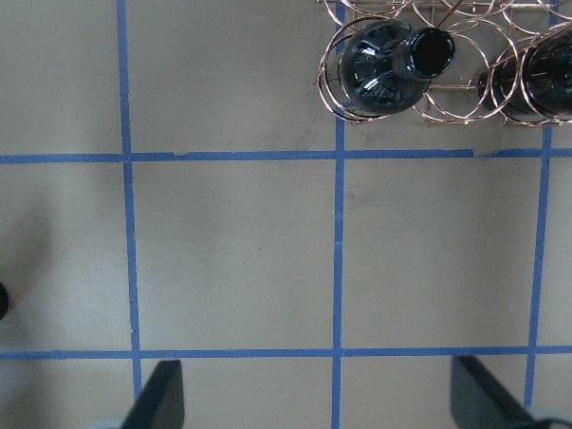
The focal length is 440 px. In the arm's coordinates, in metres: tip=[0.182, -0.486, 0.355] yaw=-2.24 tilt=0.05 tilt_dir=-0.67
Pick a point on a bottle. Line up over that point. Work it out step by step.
Bottle: at (389, 63)
Spot straight below the gripper: (292, 234)
Offset right in the image ≈ 0.067 m
Offset up in the image ≈ 0.147 m
Image right, in the arm's axes = (cos(yaw), sin(yaw)) = (cos(-2.24), sin(-2.24)) = (-0.620, -0.784)
Image up, in the arm's axes = (-sin(yaw), cos(yaw)) = (0.784, -0.620)
Move = offset right * image right + offset up * image up = 0.067 * (-0.620, -0.784) + 0.147 * (0.784, -0.620) = (0.074, -0.144) m
Target = tip + move = (0.182, -0.486) + (0.074, -0.144) = (0.256, -0.630) m
Distance to move = sqrt(0.074^2 + (-0.144)^2) = 0.162 m
Lined up before moving (within 0.02 m)? 0.162 >= 0.02, so no
